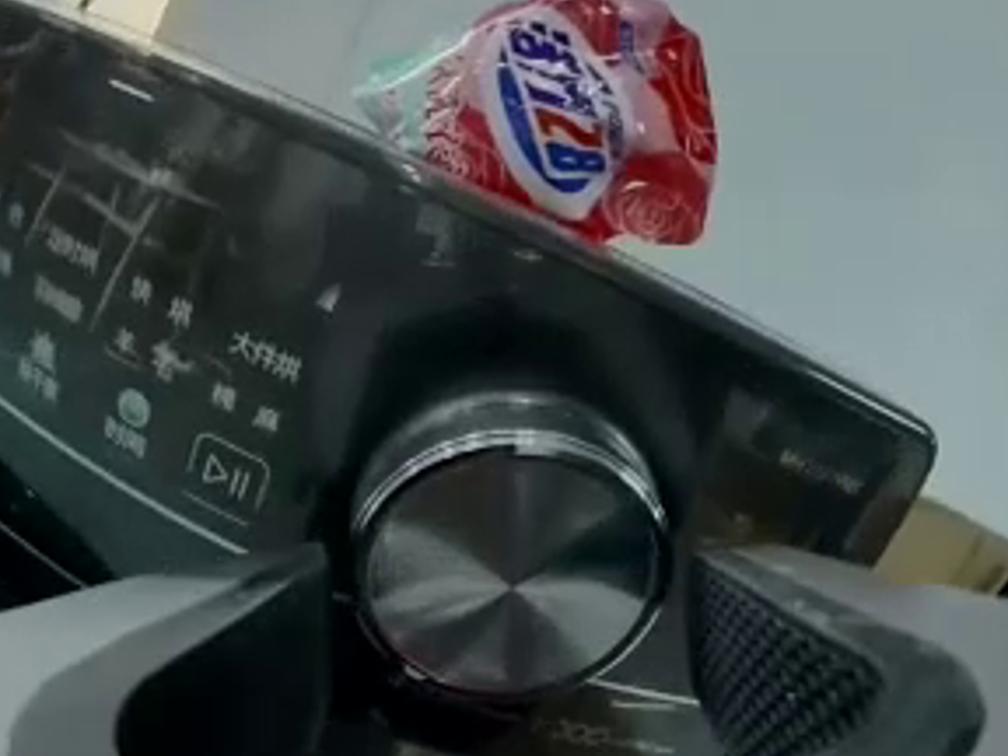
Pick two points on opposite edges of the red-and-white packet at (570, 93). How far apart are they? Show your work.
Physical size ≈ 20.8 cm
Opposite edges: (456, 42), (714, 158)
Size in the image = √((714 - 456)² + (158 - 42)²) = 283 px
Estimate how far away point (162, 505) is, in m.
0.105
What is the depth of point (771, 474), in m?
0.112
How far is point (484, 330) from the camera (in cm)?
10.2
